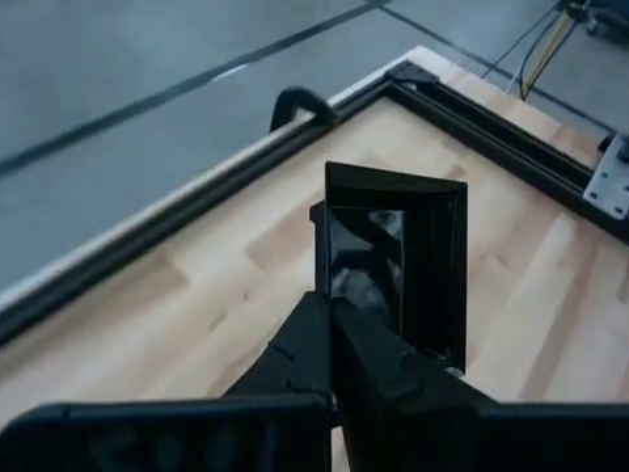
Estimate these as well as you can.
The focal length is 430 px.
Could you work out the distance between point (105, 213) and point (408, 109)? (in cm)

Between point (105, 213) and point (408, 109), the distance is 117.5 cm.

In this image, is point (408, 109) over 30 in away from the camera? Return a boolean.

false

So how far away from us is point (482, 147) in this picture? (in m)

In camera coordinates, point (482, 147) has a depth of 0.562 m.

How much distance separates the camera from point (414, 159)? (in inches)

The estimated depth of point (414, 159) from the camera is 20.9 in.

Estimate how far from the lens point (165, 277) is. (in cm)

The depth of point (165, 277) is 36.2 cm.

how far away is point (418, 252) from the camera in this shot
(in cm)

The depth of point (418, 252) is 13.7 cm.

